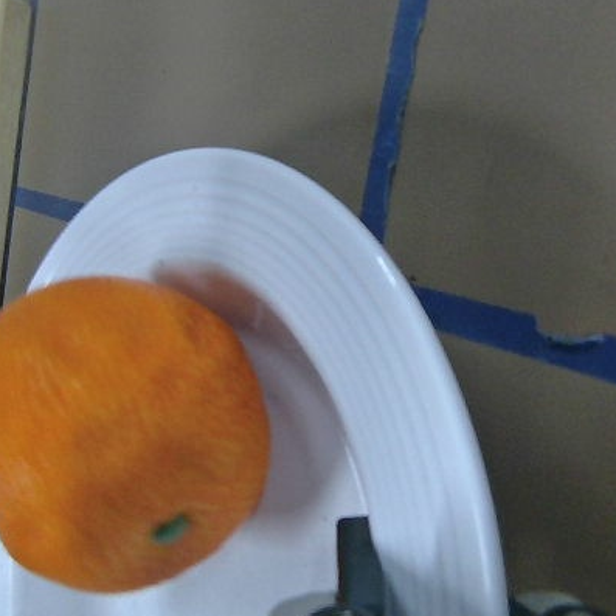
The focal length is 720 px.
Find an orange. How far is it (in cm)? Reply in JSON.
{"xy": [117, 429], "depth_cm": 15.8}
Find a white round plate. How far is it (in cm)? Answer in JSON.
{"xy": [227, 225], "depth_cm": 17.2}
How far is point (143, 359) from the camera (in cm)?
16.7
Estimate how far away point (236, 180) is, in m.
0.170
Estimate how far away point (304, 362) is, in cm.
17.3
